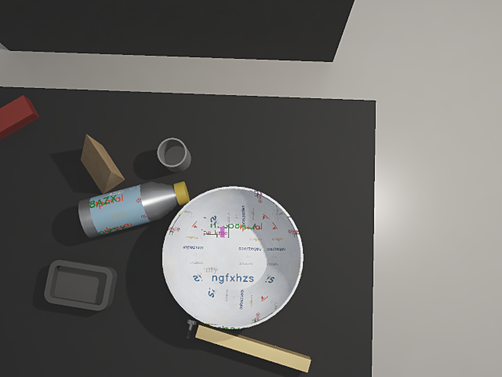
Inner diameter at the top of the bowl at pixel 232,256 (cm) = 16.8
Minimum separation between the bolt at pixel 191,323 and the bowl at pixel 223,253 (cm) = 3.8
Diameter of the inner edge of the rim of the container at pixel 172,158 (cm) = 3.4
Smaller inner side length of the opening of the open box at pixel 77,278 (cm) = 4.2
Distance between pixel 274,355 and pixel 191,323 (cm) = 11.6
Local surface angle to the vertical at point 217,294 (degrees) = 39
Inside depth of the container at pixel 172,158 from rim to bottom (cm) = 4.0
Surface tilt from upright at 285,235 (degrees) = 33
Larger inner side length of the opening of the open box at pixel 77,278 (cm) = 7.1
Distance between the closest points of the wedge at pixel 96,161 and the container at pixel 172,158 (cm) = 5.9
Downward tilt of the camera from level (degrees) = 82
